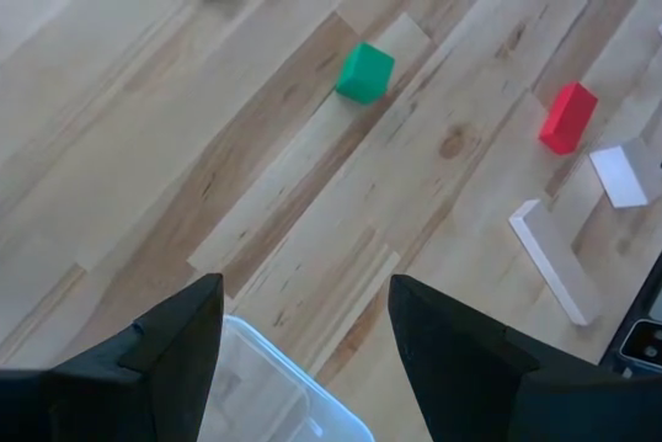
Tracing a straight line with your finger from the green cube at (368, 67) toward the plain wood block at (549, 250), do you move left or right?
right

Would light from a torch held at the green cube at (368, 67) have to travel left or right across the picture to reach the plain wood block at (549, 250)?
right

If the robot turns its camera a little to the left, does the red block at (574, 105) move toward the middle of the view?
no

Using top-left origin pixel coordinates, which of the plain wood block at (549, 250) or the green cube at (368, 67) has the minimum vertical coordinate?
the green cube

If a gradient fades the image to black at its top edge, which of the red block at (574, 105) or the plain wood block at (549, 250) would be dimmed more?
the red block

